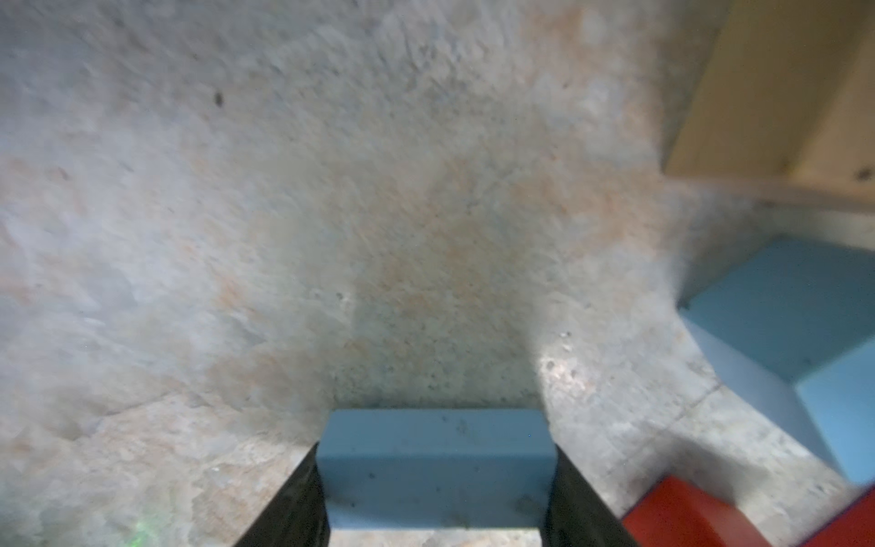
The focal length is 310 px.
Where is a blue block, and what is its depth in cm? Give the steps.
Location: (411, 468)
Endpoints: (318, 469), (555, 467)
Apparent span = √((555 − 318)² + (469 − 467)²) = 237 px
Real span ≈ 6.1 cm
Distance from the camera = focal length × real span ÷ apparent span = 310 × 6.1 ÷ 237 = 8.0 cm
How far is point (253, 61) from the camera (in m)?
0.069
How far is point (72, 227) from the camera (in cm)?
8.4
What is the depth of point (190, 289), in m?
0.088
